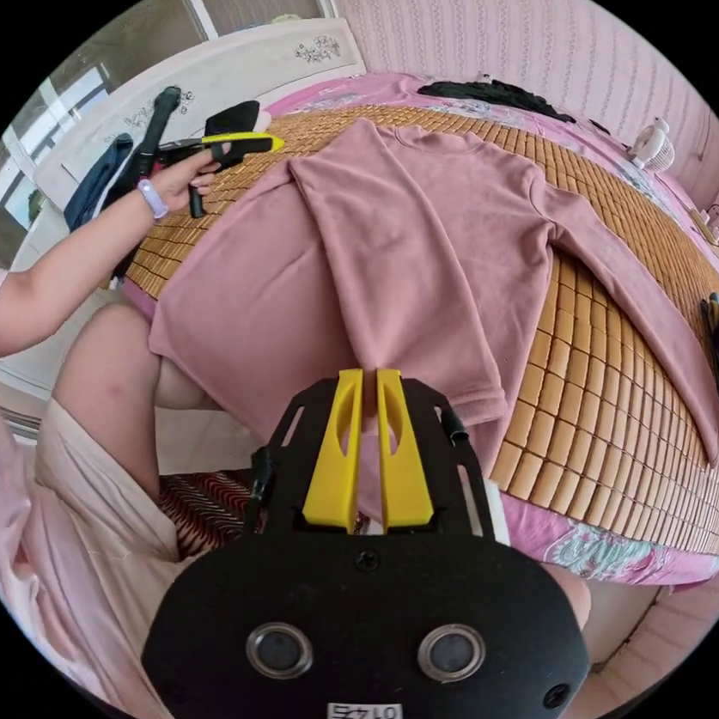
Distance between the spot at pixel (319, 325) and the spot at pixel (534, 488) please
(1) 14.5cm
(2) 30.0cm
2
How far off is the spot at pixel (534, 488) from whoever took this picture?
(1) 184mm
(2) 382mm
1
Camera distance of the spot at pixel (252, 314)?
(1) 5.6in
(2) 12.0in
2
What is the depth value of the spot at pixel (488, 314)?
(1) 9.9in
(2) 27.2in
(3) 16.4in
1
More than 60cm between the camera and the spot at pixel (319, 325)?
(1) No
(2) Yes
1
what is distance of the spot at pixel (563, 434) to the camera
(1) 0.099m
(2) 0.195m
2
